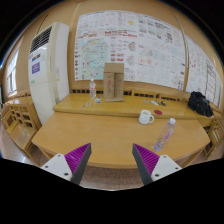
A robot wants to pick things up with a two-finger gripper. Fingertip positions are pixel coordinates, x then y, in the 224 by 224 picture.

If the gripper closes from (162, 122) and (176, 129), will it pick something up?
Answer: No

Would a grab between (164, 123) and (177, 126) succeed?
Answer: Yes

